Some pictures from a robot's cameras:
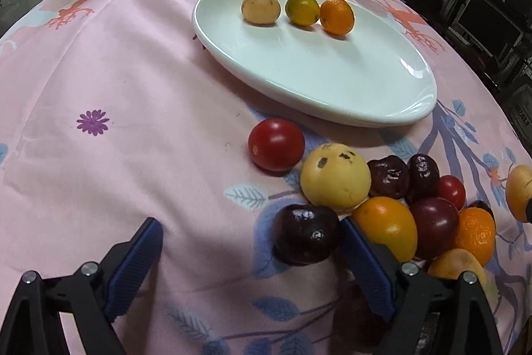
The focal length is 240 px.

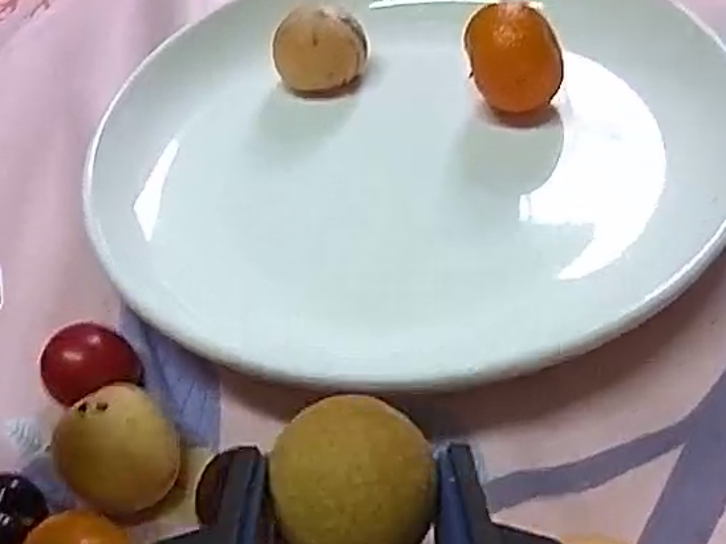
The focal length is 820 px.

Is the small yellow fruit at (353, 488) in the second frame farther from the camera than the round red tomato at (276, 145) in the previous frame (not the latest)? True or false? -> False
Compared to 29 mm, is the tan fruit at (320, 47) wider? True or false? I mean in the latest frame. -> True
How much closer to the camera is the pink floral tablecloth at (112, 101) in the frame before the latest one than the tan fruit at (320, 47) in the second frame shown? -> 180 mm
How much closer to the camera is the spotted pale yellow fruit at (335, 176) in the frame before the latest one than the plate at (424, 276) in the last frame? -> 167 mm
